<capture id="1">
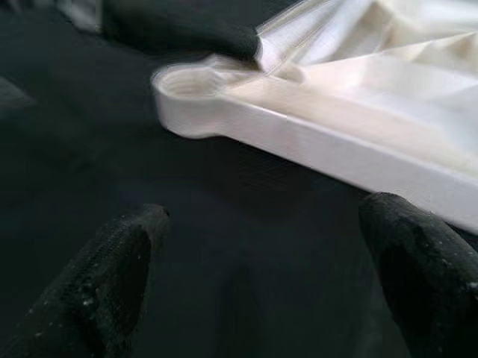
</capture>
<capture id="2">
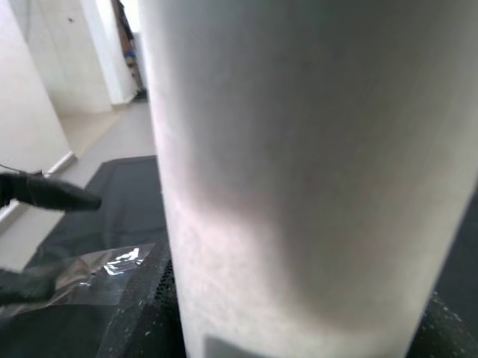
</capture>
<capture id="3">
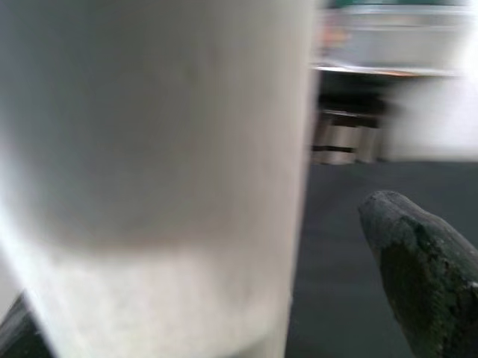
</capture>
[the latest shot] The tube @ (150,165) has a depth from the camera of 2 in.
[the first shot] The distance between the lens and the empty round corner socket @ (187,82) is 10 in.
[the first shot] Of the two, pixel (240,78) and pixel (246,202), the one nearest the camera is pixel (246,202).
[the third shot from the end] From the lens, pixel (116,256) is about 3 in away.
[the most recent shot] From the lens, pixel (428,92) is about 32 in away.
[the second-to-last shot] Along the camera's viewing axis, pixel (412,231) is 2 in out.
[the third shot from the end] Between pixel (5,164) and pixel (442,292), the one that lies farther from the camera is pixel (5,164).
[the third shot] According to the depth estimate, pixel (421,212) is 3 in from the camera.
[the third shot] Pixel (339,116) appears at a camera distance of 35 in.
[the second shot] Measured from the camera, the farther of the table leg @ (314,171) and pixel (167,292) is pixel (167,292).
